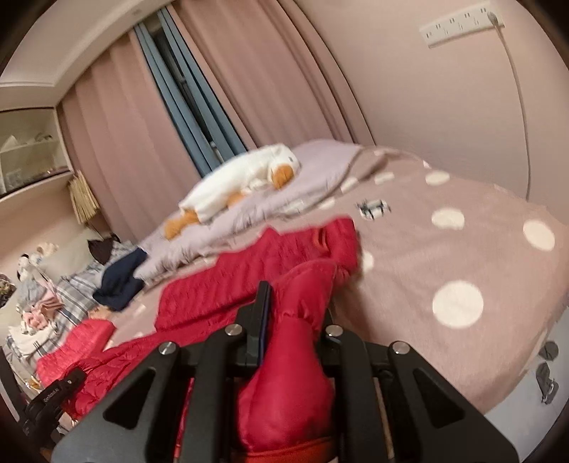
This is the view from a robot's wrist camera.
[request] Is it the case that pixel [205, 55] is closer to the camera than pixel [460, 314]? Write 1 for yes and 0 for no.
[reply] 0
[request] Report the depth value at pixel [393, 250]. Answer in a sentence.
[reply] Relative to the camera, pixel [393, 250] sits at a depth of 0.348 meters.
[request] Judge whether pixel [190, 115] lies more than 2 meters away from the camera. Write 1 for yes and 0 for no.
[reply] 0
